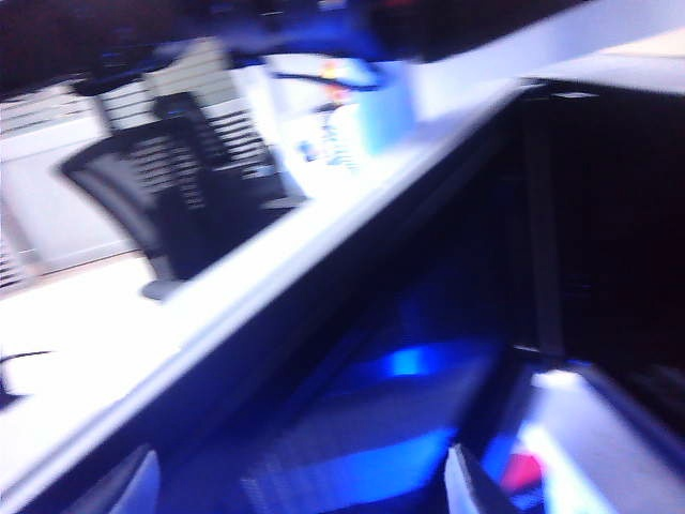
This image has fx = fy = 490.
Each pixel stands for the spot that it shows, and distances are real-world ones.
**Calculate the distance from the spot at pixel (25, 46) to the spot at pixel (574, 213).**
About 33.2cm.

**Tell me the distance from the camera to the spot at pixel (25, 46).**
The spot at pixel (25, 46) sits about 26.0cm away.

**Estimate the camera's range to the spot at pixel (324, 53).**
23.1cm.

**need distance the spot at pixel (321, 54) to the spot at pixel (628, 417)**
Somewhere around 32.6cm.

